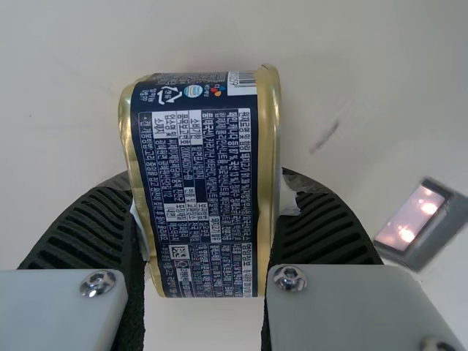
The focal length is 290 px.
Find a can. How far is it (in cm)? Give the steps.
Location: (189, 154)
Endpoints: (130, 184), (279, 181)
Span in the image = √((279 - 130)² + (184 - 181)²) = 149 px
Real span ≈ 4.5 cm
Depth = focal length · real span / span in the image = 290 · 4.5 / 149 = 8.8 cm
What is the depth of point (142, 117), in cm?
7.9
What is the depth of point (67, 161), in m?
0.15
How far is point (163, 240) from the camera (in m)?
0.10
